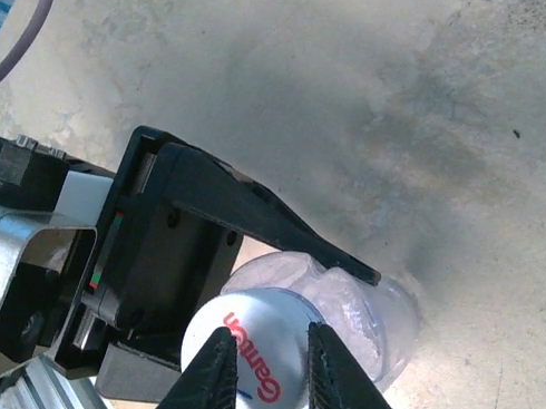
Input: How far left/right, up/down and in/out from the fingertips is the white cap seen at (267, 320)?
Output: left by 0.001 m, up by 0.004 m and forward by 0.005 m
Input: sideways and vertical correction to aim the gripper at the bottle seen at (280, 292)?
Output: right by 0.002 m and up by 0.004 m
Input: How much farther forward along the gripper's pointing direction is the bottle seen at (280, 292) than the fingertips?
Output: 0.014 m
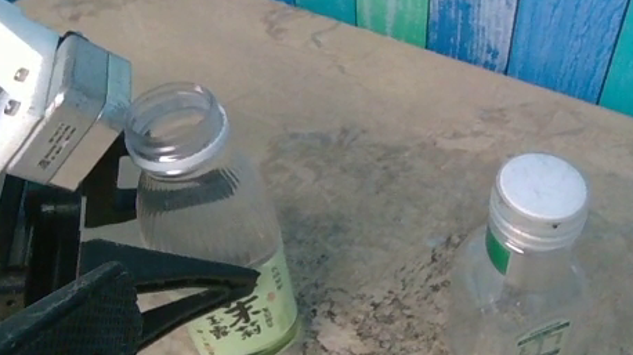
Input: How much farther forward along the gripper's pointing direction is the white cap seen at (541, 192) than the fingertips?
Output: 0.114 m
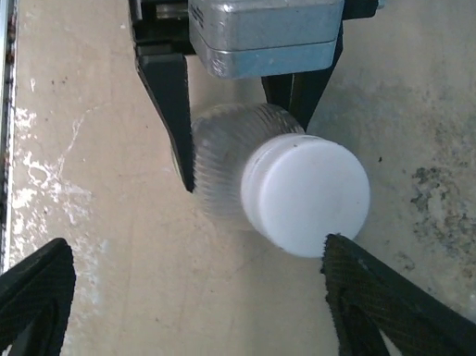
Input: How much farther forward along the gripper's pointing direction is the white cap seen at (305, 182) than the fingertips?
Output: 0.026 m
